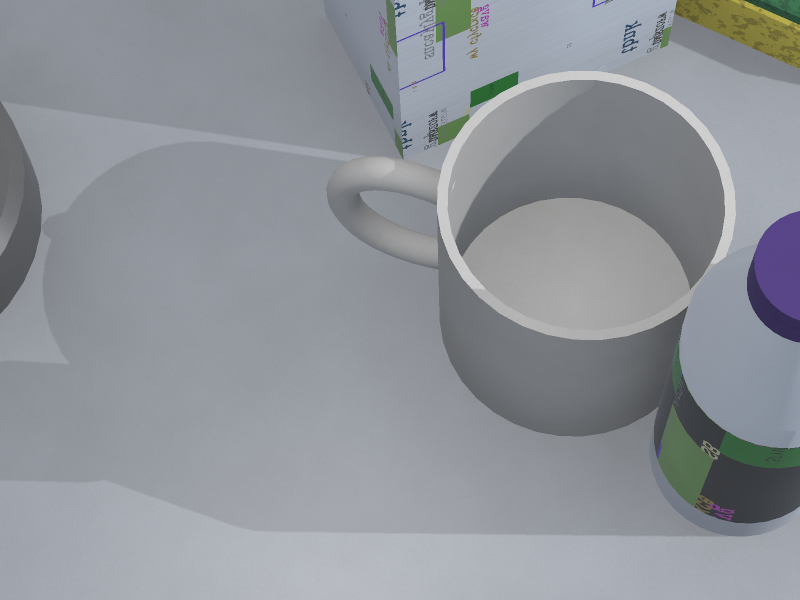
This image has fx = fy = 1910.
the mug near (561, 244) depth (from camera): 24.3 inches.
depth of point (774, 481): 20.8 inches.
point (428, 269) distance from the mug near (561, 244): 1.7 inches.
camera-to-point (317, 33) distance: 25.7 inches.
true distance point (500, 54) to point (554, 19): 0.8 inches.
depth to point (428, 269): 24.4 inches.
